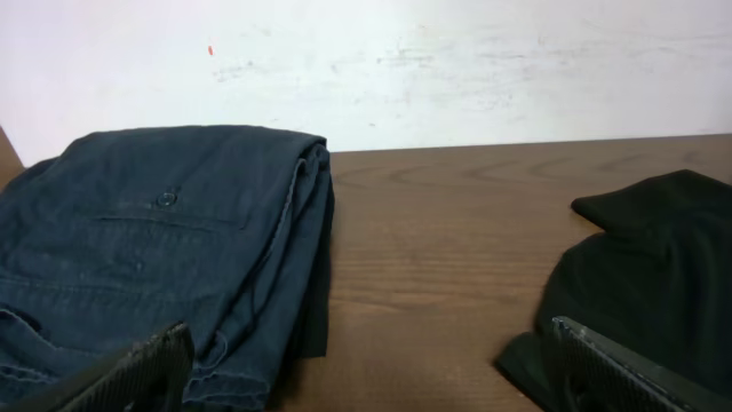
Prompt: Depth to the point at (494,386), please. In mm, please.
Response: 257 mm.

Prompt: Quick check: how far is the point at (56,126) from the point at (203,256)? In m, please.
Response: 0.529 m.

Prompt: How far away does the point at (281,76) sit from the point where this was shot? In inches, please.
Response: 21.9 in.

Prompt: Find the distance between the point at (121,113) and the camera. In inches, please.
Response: 22.6 in.

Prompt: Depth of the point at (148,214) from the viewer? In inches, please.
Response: 10.8 in.

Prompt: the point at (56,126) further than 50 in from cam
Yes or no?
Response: No.

